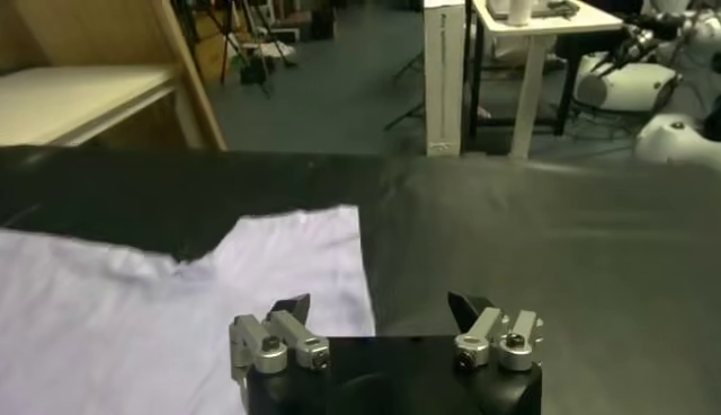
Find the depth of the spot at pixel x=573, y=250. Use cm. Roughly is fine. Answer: Approximately 37 cm.
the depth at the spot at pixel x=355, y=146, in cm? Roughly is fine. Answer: 241 cm from the camera.
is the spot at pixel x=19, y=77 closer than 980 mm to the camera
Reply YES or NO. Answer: NO
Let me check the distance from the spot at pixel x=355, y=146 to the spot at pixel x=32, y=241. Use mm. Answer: My estimate is 2035 mm.
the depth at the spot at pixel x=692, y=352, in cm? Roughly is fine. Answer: Close to 28 cm.
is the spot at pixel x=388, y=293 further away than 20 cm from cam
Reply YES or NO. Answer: YES
